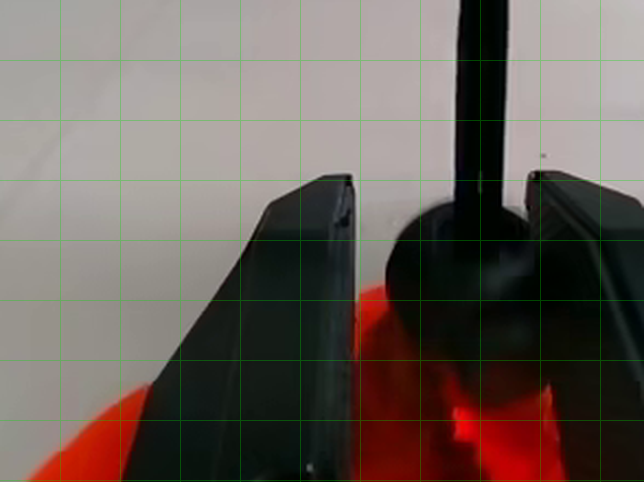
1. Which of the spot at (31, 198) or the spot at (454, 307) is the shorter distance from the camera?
The spot at (454, 307) is the nearer one.
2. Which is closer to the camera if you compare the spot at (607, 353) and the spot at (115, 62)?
The spot at (607, 353) is nearer the lens.
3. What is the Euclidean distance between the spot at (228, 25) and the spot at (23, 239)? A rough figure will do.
Just about 18 centimeters.
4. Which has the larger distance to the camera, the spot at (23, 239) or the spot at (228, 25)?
The spot at (228, 25) sits farther back.
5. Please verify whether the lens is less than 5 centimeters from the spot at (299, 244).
nope
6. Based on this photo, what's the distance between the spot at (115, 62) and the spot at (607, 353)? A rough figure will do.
About 39 centimeters, straight-line.
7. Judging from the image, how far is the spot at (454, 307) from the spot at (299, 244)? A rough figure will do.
2 centimeters or so.
